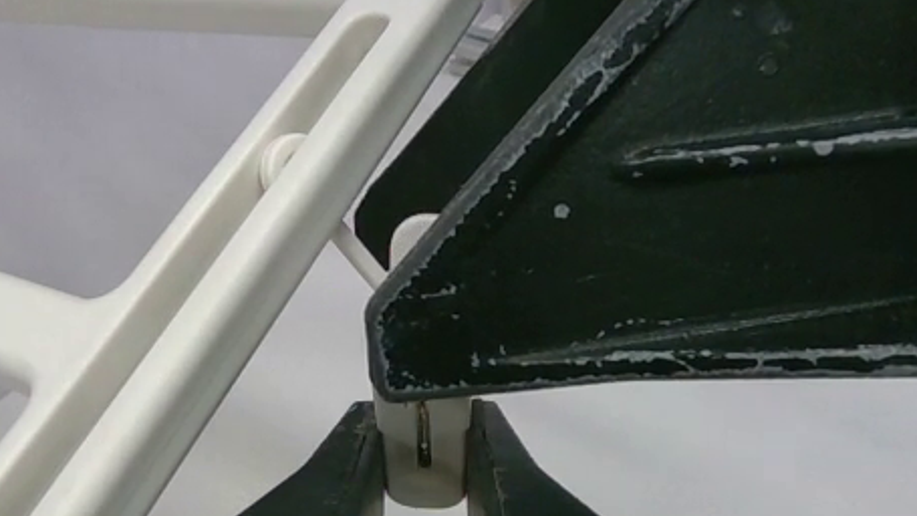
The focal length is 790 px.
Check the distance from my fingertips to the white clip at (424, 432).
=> 2.3 centimetres
